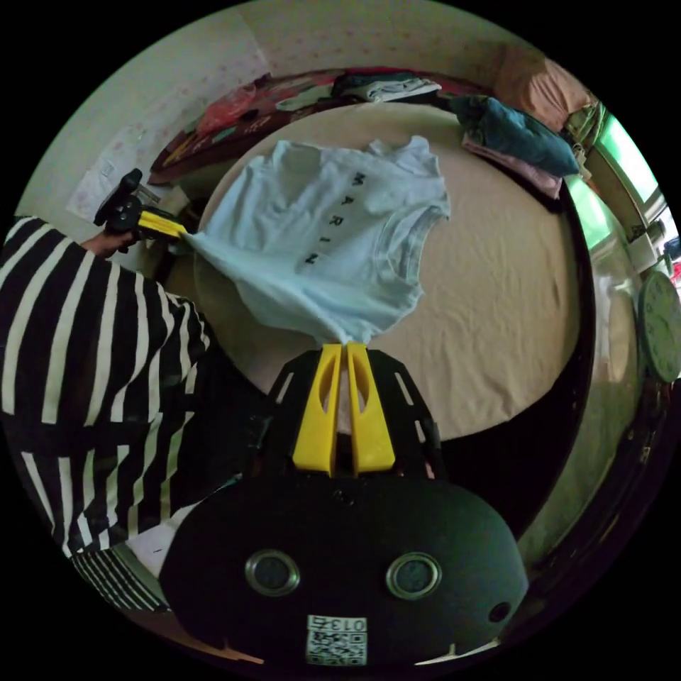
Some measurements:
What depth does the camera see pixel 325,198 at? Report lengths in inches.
11.8
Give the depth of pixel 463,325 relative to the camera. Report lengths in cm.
25.3
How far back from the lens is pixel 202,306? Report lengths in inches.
13.1
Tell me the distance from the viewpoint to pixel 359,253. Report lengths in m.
0.279
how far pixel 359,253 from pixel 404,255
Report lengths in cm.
7.0
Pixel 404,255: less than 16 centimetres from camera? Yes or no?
no
